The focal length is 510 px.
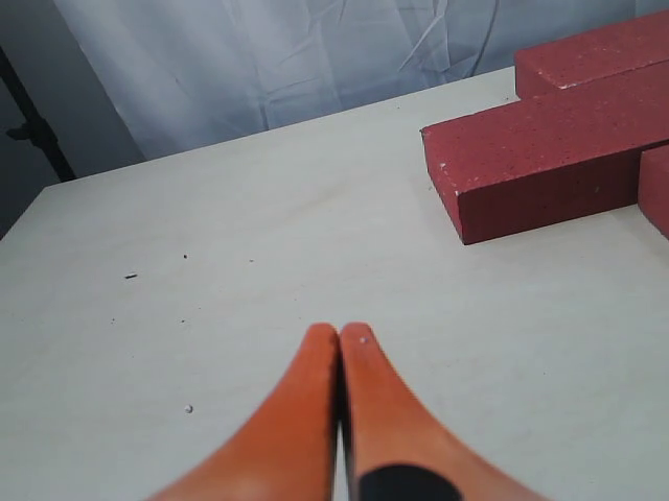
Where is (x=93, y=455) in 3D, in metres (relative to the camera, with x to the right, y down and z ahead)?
(-0.150, 0.143, 0.326)

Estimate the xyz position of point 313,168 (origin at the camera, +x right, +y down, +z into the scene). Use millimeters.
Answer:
(-22, -65, 564)

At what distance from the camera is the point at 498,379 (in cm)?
29.7

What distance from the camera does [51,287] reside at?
19.67 inches

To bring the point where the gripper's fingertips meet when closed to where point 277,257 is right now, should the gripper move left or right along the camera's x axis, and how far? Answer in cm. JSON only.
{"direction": "left", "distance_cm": 5.0}

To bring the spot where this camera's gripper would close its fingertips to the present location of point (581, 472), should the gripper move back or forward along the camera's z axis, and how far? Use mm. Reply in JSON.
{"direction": "forward", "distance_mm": 127}

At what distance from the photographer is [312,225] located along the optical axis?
0.472 m

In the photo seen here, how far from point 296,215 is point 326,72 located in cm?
27.6

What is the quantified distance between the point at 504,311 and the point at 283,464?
0.296 meters

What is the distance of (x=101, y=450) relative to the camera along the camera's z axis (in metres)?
0.327

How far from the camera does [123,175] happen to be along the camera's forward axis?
2.242 ft

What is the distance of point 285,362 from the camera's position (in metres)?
0.346

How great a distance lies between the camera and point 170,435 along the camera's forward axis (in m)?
0.323

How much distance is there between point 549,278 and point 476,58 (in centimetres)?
42.6

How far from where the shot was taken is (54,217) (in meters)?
0.631

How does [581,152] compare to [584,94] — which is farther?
[584,94]

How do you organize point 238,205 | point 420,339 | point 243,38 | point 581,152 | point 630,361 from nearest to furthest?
point 630,361 < point 420,339 < point 581,152 < point 238,205 < point 243,38

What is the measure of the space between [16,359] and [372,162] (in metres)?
0.368

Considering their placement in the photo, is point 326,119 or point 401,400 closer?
point 401,400

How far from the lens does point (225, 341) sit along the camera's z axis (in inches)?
14.86

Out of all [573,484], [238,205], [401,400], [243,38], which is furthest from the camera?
[243,38]

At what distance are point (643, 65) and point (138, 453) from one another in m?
0.502

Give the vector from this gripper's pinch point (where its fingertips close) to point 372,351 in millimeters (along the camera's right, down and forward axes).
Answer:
(6, -8, -19)

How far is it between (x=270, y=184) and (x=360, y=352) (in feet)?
1.548

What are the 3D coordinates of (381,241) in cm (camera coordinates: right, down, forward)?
(4.0, 1.2, 42.7)

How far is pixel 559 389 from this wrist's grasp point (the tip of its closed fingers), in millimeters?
211

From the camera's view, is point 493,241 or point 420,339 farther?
point 493,241
